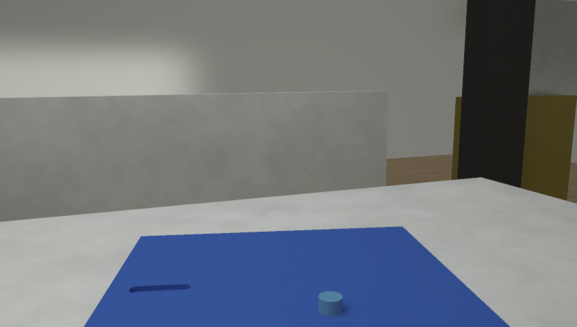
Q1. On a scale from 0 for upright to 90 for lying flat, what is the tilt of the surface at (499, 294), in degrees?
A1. 90°.

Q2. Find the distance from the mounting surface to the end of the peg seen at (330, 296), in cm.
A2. 0.8 cm.

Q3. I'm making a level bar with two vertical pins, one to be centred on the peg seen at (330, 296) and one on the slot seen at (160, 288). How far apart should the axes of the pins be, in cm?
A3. 10.2 cm.

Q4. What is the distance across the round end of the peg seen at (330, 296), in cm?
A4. 1.3 cm.

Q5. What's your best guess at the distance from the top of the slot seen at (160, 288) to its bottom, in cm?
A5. 0.3 cm.

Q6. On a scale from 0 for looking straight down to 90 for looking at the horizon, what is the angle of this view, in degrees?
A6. 80°.

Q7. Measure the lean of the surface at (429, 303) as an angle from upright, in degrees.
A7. 90°.

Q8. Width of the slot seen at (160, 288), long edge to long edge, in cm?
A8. 0.9 cm.

